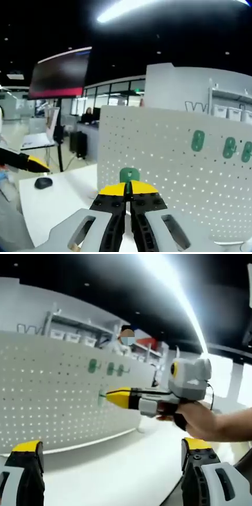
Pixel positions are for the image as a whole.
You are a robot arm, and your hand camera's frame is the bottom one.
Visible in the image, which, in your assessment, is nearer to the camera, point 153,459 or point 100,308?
point 153,459

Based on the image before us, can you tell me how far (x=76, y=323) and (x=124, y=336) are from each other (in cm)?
126.0

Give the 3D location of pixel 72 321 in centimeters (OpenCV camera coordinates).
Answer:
(-103.1, -118.9, 208.4)

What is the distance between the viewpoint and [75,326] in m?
2.461

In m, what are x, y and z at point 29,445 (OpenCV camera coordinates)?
(-0.082, 0.057, 0.071)

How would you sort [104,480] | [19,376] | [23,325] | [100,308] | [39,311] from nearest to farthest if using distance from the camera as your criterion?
1. [19,376]
2. [104,480]
3. [23,325]
4. [39,311]
5. [100,308]

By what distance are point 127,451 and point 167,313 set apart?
133.56 inches

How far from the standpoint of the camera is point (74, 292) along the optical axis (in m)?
2.187

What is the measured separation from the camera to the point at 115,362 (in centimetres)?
44.3

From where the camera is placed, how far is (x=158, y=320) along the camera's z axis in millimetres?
3342

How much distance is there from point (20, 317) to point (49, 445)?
2.767 meters

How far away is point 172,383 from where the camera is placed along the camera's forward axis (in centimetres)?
21.3

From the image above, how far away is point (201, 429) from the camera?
173mm

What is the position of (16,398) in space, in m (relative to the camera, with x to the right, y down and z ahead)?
(-0.273, 0.046, 0.215)

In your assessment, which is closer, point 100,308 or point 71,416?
point 71,416

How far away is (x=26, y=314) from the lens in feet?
5.517

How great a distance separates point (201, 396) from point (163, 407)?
0.073 metres

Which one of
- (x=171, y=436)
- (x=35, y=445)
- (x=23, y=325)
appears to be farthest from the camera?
(x=23, y=325)

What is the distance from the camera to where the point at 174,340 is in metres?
4.754

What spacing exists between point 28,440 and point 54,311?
87.06 inches

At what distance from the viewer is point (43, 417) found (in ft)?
0.926

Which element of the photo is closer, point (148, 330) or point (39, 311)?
point (39, 311)

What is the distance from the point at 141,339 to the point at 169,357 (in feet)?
6.049
